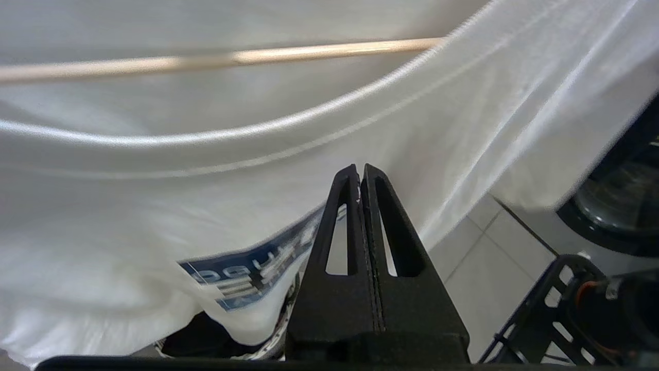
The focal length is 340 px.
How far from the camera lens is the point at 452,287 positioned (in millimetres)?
1402

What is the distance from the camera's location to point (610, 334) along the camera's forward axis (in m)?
0.424

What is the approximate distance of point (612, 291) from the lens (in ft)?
1.396

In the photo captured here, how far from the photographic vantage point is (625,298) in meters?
0.409

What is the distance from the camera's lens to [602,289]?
17.37 inches

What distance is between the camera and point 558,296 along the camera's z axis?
1.525ft

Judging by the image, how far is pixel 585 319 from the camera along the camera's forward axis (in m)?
0.441
